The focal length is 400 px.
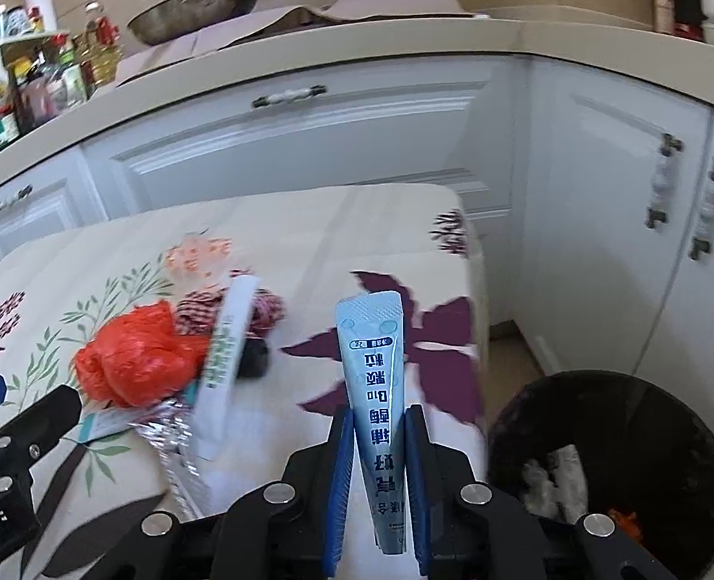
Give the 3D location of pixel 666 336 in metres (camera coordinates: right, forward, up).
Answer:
(0.403, 0.406, -0.054)

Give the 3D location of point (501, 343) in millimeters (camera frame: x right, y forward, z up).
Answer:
(371, 977, -134)

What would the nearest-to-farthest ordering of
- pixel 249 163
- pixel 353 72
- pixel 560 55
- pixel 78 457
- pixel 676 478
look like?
pixel 78 457 < pixel 676 478 < pixel 560 55 < pixel 353 72 < pixel 249 163

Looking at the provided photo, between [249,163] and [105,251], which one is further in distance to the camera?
[249,163]

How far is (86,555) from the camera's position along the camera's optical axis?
12.8 cm

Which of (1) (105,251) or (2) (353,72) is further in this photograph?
(2) (353,72)

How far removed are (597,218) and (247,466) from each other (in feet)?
1.923

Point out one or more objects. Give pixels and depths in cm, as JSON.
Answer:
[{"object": "light blue tube", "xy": [377, 381], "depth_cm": 12.5}, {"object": "checked cloth scrap", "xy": [197, 313], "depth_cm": 23.9}, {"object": "black trash bin", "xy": [670, 420], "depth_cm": 32.8}, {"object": "white tube", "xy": [227, 355], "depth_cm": 18.9}]

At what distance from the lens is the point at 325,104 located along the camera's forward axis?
0.617 m

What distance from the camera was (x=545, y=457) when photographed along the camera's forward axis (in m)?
0.423

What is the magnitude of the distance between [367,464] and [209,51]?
68.2 cm

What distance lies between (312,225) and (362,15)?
1.556 feet

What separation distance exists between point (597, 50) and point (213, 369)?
1.833 ft

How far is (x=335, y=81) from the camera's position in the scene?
59.0cm

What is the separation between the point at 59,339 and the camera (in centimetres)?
27.5

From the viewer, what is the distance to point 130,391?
6.37 inches

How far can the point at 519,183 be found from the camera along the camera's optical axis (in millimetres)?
741

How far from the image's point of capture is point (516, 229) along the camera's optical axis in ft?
2.644
